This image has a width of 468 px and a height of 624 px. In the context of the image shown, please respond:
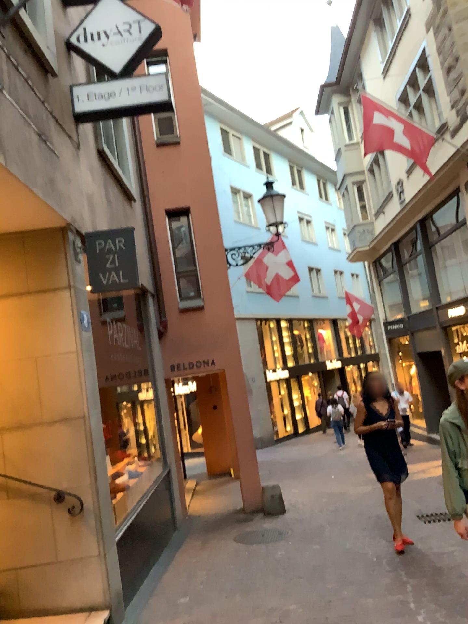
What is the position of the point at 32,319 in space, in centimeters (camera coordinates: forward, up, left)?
(402, -11, 155)

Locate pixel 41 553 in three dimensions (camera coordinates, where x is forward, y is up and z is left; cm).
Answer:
(380, -180, 139)

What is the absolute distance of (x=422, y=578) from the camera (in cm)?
408

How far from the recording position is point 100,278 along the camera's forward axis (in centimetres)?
423

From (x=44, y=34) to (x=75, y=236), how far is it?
1.53 metres

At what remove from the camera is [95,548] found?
382cm

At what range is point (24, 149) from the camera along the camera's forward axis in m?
3.23

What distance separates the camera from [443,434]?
3047mm

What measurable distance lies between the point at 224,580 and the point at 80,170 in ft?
12.4

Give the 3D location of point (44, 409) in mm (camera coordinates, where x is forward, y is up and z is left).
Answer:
(3953, -789, 1430)

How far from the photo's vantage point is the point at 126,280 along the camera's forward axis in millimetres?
4207

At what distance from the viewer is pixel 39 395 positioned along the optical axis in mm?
3965

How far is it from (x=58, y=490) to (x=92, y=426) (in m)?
0.51

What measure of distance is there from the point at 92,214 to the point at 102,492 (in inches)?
88.4

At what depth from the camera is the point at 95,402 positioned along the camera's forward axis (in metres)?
4.08

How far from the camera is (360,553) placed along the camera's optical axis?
4750 millimetres
